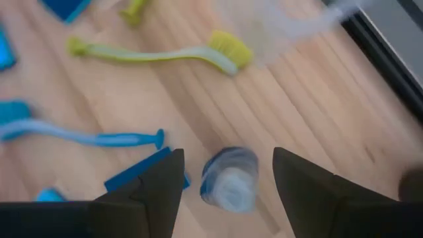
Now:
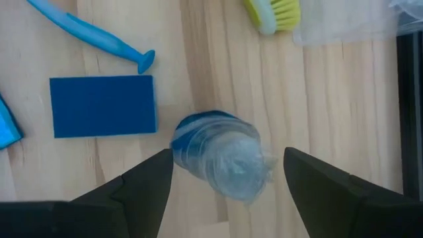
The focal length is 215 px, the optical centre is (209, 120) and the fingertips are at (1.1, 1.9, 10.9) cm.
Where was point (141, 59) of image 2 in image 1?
[155, 139]
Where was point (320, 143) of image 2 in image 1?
[326, 135]
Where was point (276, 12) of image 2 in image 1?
[229, 57]
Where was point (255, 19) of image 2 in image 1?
[220, 70]
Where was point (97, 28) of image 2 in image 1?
[120, 134]
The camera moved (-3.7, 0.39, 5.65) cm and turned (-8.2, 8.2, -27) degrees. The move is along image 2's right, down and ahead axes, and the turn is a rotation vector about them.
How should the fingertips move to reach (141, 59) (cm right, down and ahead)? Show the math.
In image 1: (155, 139)
Lens distortion: small
Corrected for the turn = (155, 139) rotated by (8.2, -8.2, 27) degrees = (126, 74)
Shift in x = 126 − 141 = -15 px
Pixels from centre = 126 − 209 = -83 px
Depth = (focal length × move right − pixels from centre × move ahead) / shift = (215 × (-3.7) − (-83) × 5.65) / (-15) = (-795.5 − (-468.95)) / (-15) = -326.55 / (-15) = 21.8 cm
Right of the camera = (x − centre x) × depth / focal length = (141 − 209) × 21.8 / 215 = -6.9 cm
Down from the camera = (y − centre y) × depth / focal length = (59 − 120) × 21.8 / 215 = -6.2 cm
Offset = (right, down, depth) − fingertips = (-6.9, -6.2, 21.8) − (1.1, 1.9, 10.9) = (-8.0, -8.1, 10.9) cm
Is that point where the fingertips would close? no
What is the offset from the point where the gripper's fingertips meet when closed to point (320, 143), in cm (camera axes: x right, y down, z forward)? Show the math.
In image 1: (326, 135)
Lens distortion: small
Corrected for the turn = (326, 135) rotated by (8.2, -8.2, 27) degrees = (277, 146)
Shift in x = 277 − 320 = -43 px
Pixels from centre = 277 − 209 = 68 px
Depth = (focal length × move right − pixels from centre × move ahead) / shift = (215 × (-3.7) − 68 × 5.65) / (-43) = (-795.5 − 384.2) / (-43) = -1179.7 / (-43) = 27.4 cm
Right of the camera = (x − centre x) × depth / focal length = (320 − 209) × 27.4 / 215 = 14.1 cm
Down from the camera = (y − centre y) × depth / focal length = (143 − 120) × 27.4 / 215 = 2.9 cm
Offset = (right, down, depth) − fingertips = (14.1, 2.9, 27.4) − (1.1, 1.9, 10.9) = (13.0, 1.0, 16.5) cm
Is that point where the fingertips would close? no
